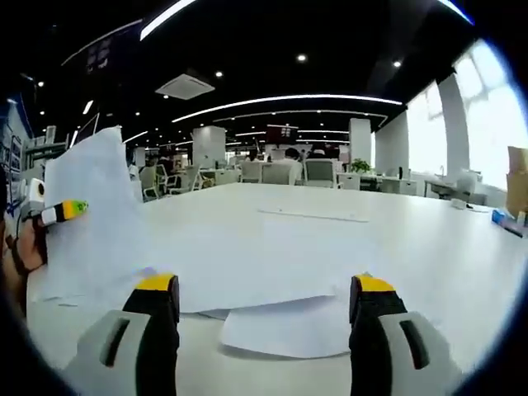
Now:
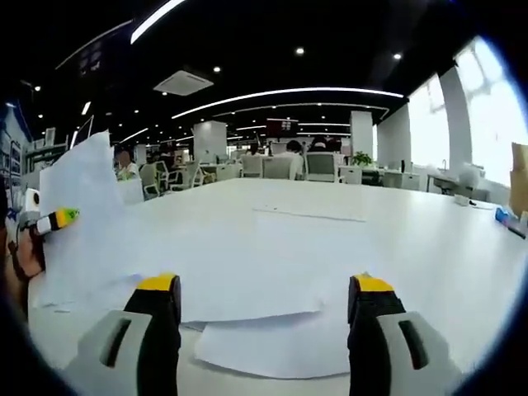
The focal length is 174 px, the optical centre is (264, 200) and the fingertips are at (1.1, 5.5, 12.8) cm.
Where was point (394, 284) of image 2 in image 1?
[394, 283]
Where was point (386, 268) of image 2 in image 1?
[387, 268]
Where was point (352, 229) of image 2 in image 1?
[353, 231]
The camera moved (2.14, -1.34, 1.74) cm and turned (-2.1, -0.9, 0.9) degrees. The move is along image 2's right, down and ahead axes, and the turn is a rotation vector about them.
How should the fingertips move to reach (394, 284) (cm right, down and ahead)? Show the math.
In image 1: (394, 283)
Lens distortion: too large to triangulate
Depth ≈ 15.6 cm
Right of the camera ≈ 16.7 cm
Down from the camera ≈ 10.7 cm
From the fingertips = (right, down, depth) - fingertips = (16.7, 10.7, 15.6) - (1.1, 5.5, 12.8) = (15.6, 5.2, 2.8) cm
Between the fingers? no
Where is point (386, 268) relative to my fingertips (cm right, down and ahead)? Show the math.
In image 1: (387, 268)
Lens distortion: too large to triangulate
Depth ≈ 19.1 cm
Right of the camera ≈ 17.6 cm
Down from the camera ≈ 9.8 cm
From the fingertips = (right, down, depth) - fingertips = (17.6, 9.8, 19.1) - (1.1, 5.5, 12.8) = (16.5, 4.3, 6.3) cm
Between the fingers? no
